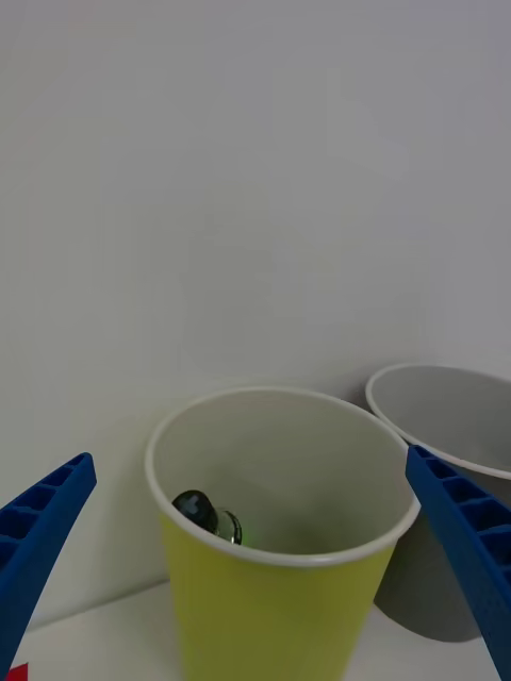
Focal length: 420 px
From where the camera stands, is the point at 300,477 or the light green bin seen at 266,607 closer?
The light green bin seen at 266,607
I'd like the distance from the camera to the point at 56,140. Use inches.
11 inches
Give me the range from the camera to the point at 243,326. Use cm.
39 centimeters
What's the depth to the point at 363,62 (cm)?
37 centimeters
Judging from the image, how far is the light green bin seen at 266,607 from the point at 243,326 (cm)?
22 centimeters
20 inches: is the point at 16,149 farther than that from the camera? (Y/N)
N
